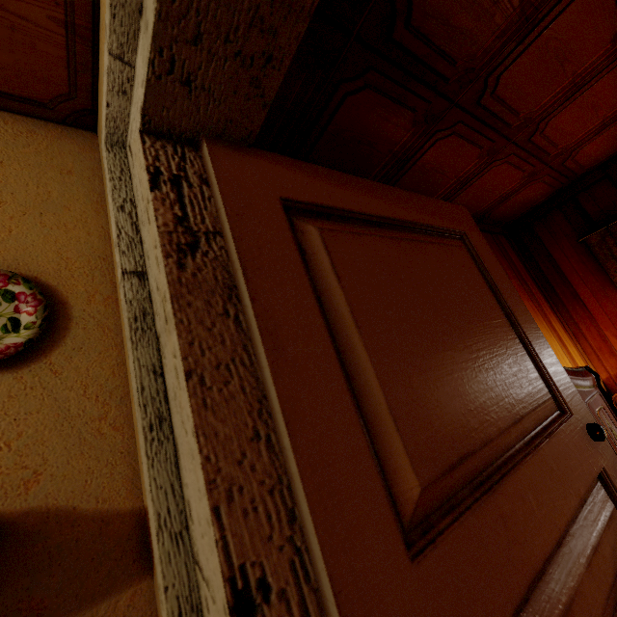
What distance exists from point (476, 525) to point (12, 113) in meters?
1.93

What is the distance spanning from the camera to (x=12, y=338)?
0.86 metres

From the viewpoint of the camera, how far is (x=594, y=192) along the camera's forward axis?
126 inches

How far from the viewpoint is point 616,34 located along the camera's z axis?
5.69 feet

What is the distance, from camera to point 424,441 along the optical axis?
0.58 metres

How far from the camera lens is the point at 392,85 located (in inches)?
62.3

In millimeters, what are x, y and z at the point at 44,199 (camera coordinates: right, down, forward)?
(-937, -389, 1097)

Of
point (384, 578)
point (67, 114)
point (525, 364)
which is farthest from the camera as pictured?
point (67, 114)

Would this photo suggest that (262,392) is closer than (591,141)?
Yes

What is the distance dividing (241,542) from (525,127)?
9.66 ft

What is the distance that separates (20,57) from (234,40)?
109cm

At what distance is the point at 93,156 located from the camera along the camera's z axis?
1278 millimetres

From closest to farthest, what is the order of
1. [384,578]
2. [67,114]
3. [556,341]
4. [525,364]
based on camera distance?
[384,578] < [525,364] < [67,114] < [556,341]

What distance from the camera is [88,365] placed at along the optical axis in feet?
3.09

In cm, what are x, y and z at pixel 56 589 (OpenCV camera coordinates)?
(-58, 65, 71)

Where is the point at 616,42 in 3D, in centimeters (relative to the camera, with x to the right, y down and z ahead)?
(179, -154, 179)

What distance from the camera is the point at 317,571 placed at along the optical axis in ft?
1.32

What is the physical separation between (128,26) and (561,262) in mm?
4296

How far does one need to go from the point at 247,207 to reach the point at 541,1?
1.90m

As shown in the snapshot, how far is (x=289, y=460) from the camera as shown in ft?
1.45

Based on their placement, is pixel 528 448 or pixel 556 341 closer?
pixel 528 448

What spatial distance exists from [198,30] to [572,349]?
13.3ft

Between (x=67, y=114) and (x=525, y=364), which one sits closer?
(x=525, y=364)
